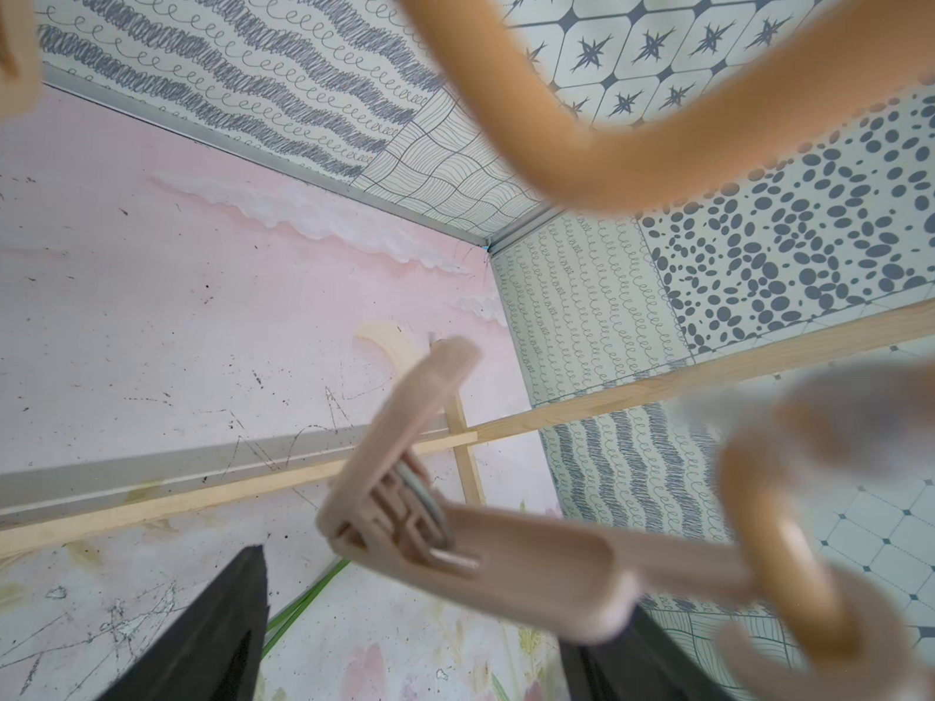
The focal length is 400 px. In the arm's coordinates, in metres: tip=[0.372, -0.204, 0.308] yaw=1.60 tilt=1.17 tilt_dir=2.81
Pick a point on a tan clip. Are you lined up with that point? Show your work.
Tan clip: at (554, 574)
Where the gripper would land if it went straight down: (411, 567)
Gap right in the picture: about -0.004 m
Gap up in the picture: about -0.004 m
Picture right, in the arm's axes = (cos(yaw), sin(yaw)) = (cos(1.60), sin(1.60)) = (-0.029, 1.000)
Picture up, in the arm's axes = (-sin(yaw), cos(yaw)) = (-1.000, -0.029)
Move = gap right * picture right + gap up * picture up = -0.004 * (-0.029, 1.000) + (-0.004) * (-1.000, -0.029) = (0.004, -0.004) m
Goal = tip + move = (0.372, -0.204) + (0.004, -0.004) = (0.376, -0.208) m
Length of the move = sqrt(0.004^2 + (-0.004)^2) = 0.006 m
Lined up (within 0.02 m)? 0.006 < 0.02, so yes
